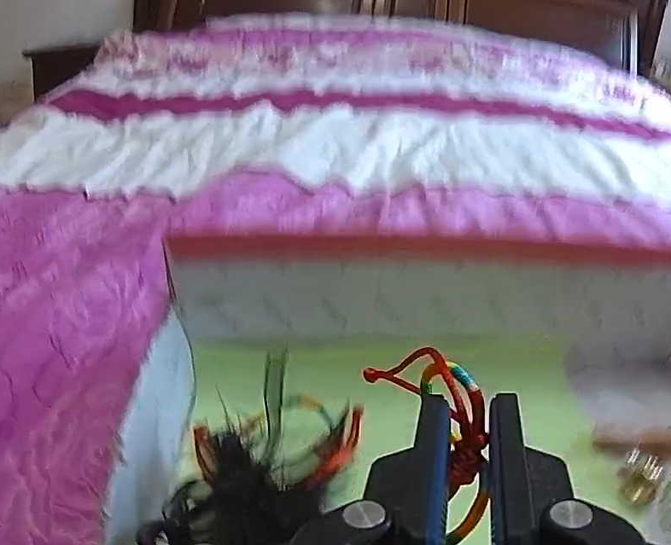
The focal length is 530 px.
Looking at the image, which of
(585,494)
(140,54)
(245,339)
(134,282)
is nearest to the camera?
(585,494)

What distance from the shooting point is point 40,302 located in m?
0.276

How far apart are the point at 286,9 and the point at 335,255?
5.407ft

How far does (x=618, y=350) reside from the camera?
25.6 cm

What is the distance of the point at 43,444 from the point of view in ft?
0.687

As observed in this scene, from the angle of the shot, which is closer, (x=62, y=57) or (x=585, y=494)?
(x=585, y=494)

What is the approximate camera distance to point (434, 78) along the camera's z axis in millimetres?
1014

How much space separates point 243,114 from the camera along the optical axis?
0.656m

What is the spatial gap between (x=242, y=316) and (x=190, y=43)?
1205mm

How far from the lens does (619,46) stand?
1612mm

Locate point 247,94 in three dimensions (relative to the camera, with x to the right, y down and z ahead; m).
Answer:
(-0.159, -0.296, 0.846)

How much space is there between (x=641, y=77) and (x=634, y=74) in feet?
0.261

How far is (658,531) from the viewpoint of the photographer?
0.168 metres

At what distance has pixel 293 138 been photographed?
0.555 meters

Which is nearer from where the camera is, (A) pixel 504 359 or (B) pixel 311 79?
(A) pixel 504 359

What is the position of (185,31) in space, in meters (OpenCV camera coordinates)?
(-0.469, -0.683, 1.377)

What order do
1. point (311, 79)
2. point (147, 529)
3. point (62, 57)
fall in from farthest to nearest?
point (62, 57), point (311, 79), point (147, 529)

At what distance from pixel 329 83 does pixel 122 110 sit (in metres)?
0.379

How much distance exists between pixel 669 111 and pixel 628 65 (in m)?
0.687

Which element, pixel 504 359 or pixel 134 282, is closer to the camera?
pixel 504 359

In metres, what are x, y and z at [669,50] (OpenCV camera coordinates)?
(1.326, -0.956, 1.712)

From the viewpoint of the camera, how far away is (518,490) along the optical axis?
7.9 centimetres

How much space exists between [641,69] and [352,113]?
1616 millimetres
